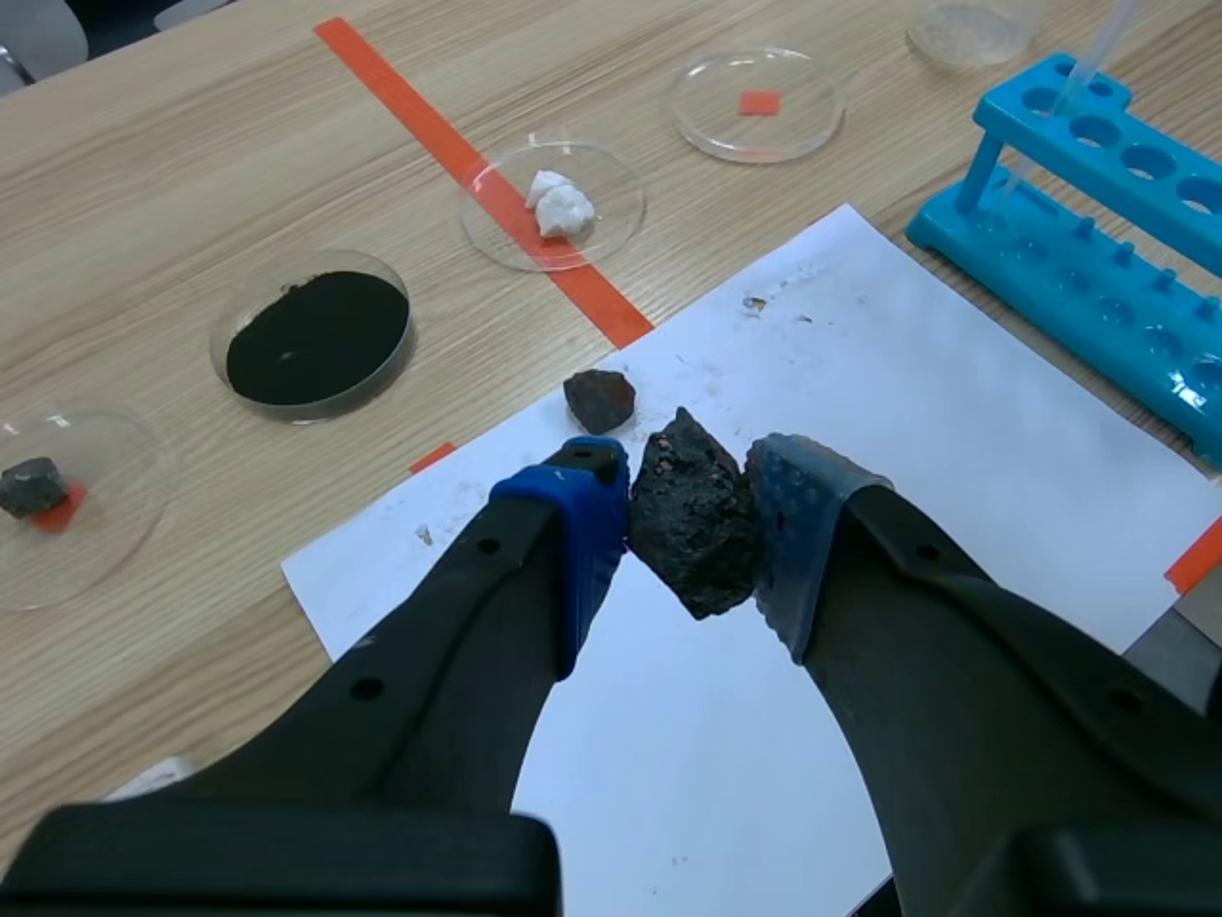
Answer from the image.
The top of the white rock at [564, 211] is 1.5 centimetres above the table.
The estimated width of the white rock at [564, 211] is 2.8 centimetres.
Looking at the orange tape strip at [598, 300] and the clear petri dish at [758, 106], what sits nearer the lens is the orange tape strip.
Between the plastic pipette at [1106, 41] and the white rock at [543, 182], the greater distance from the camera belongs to the white rock.
